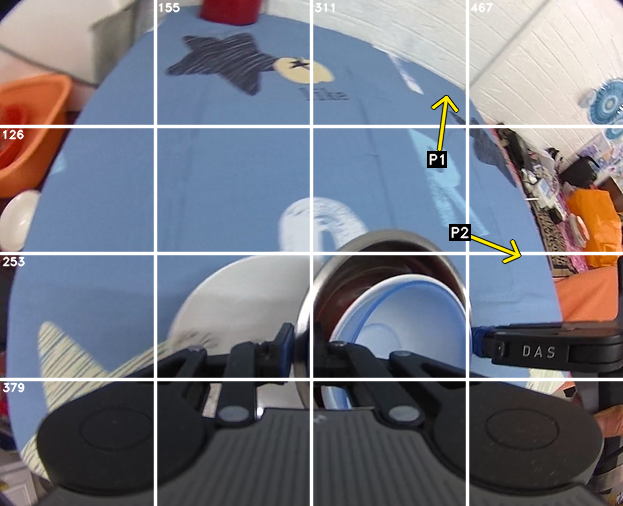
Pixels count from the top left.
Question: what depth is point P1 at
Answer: Roughly 63.6 centimetres from the viewpoint.

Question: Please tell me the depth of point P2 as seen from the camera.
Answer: 45.5 centimetres or so.

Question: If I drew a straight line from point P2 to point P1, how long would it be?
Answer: About 46.3 centimetres, straight-line.

